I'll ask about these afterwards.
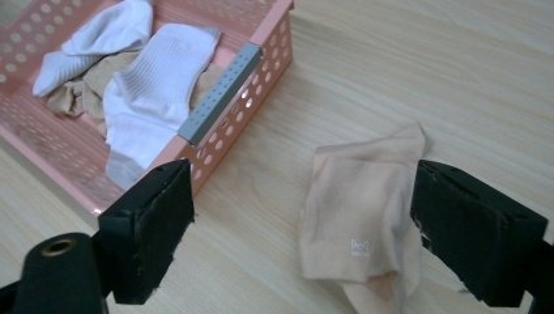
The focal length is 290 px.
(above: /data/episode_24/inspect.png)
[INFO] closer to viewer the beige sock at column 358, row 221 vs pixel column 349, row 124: beige sock at column 358, row 221
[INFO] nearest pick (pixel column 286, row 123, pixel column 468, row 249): pixel column 468, row 249
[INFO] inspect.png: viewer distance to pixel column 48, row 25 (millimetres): 323
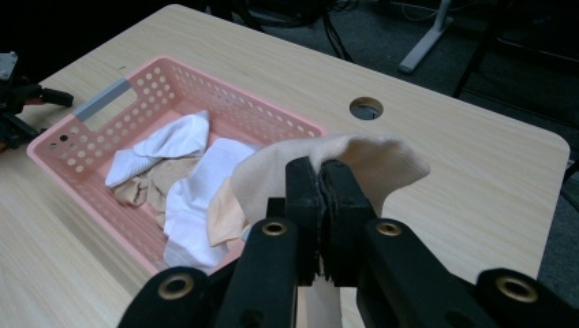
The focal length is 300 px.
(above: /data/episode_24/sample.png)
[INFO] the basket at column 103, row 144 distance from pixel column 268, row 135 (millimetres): 230
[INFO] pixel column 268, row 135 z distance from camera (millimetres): 392
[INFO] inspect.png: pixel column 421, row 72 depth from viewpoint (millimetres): 256
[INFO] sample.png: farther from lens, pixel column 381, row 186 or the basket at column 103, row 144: basket at column 103, row 144
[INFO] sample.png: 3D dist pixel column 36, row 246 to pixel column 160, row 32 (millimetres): 458
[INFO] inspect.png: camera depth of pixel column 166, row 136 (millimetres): 258
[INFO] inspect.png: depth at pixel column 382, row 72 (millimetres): 262
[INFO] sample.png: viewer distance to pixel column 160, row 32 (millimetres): 617
